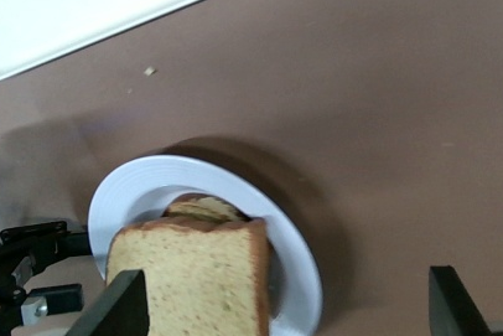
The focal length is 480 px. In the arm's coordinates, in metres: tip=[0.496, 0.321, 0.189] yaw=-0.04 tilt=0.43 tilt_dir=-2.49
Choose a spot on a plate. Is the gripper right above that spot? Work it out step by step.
Plate: at (138, 190)
Going straight down, the gripper lands at: (393, 89)
Gap right in the picture ≈ -0.201 m
Gap up in the picture ≈ -0.100 m
Picture right, in the arm's axes = (cos(yaw), sin(yaw)) = (cos(-0.04), sin(-0.04)) = (0.999, -0.040)
Picture up, in the arm's axes = (-sin(yaw), cos(yaw)) = (0.040, 0.999)
Move = gap right · picture right + gap up · picture up = -0.201 · (0.999, -0.040) + (-0.100) · (0.040, 0.999) = (-0.205, -0.092) m
Target = tip + move = (0.496, 0.321) + (-0.205, -0.092) = (0.291, 0.229) m
Distance to move = √((-0.205)² + (-0.092)²) = 0.225 m
Lined up (within 0.02 m)? 0.225 ≥ 0.02, so no
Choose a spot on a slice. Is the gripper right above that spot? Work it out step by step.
Slice: at (203, 268)
Going straight down, the gripper lands at: (393, 89)
Gap right in the picture ≈ -0.129 m
Gap up in the picture ≈ -0.141 m
Picture right, in the arm's axes = (cos(yaw), sin(yaw)) = (cos(-0.04), sin(-0.04)) = (0.999, -0.040)
Picture up, in the arm's axes = (-sin(yaw), cos(yaw)) = (0.040, 0.999)
Move = gap right · picture right + gap up · picture up = -0.129 · (0.999, -0.040) + (-0.141) · (0.040, 0.999) = (-0.135, -0.136) m
Target = tip + move = (0.496, 0.321) + (-0.135, -0.136) = (0.361, 0.185) m
Distance to move = √((-0.135)² + (-0.136)²) = 0.192 m
Lined up (within 0.02 m)? 0.192 ≥ 0.02, so no
